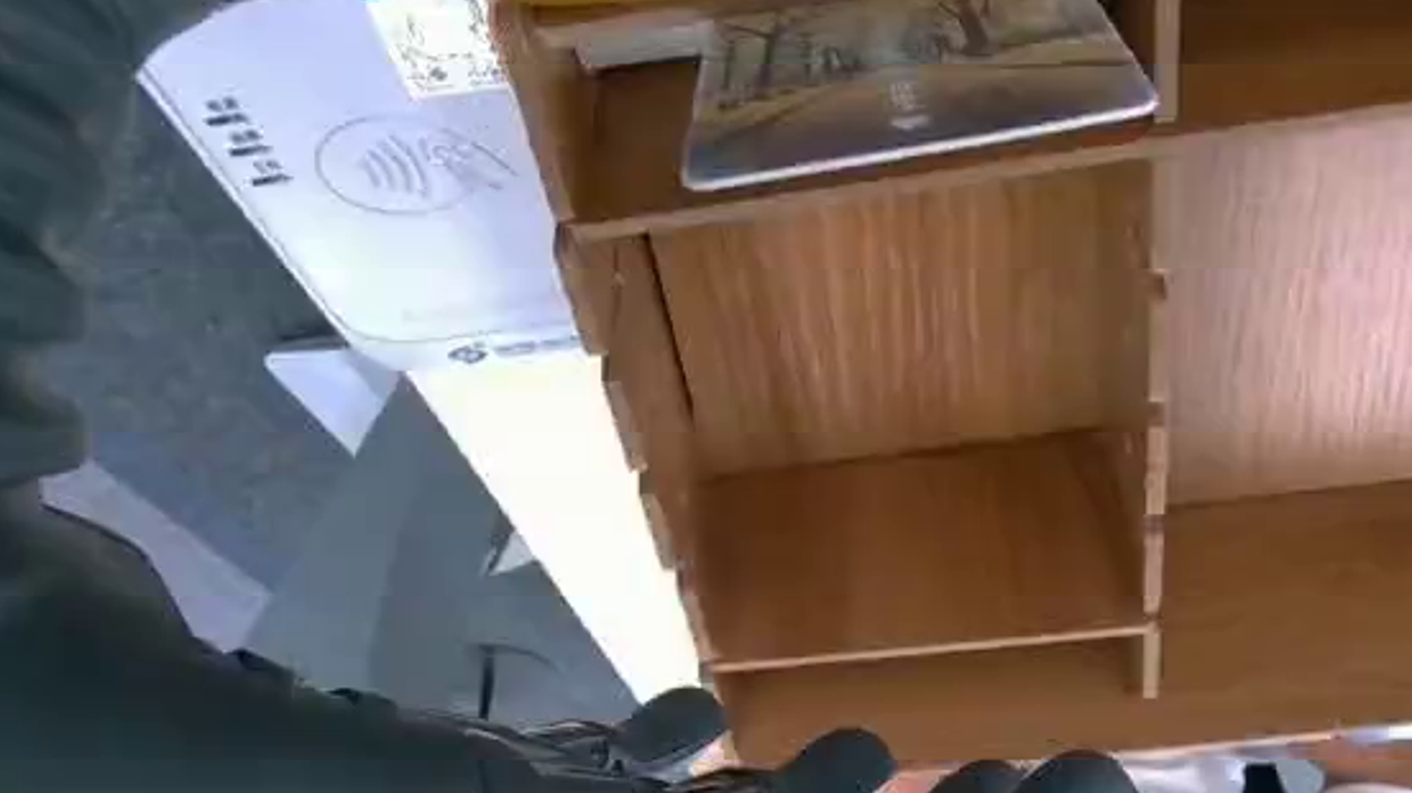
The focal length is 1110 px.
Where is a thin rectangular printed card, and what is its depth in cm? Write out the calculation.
Position in the image: (917, 72)
Opposite edges: (694, 107), (1117, 33)
Span in the image = sqrt((1117 - 694)^2 + (107 - 33)^2) = 429 px
True span: about 5.3 cm
Distance from the camera = focal length * true span / span in the image = 1110 * 5.3 / 429 = 13.7 cm
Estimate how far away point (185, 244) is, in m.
1.307
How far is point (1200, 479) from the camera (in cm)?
27.0
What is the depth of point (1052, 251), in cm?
23.0
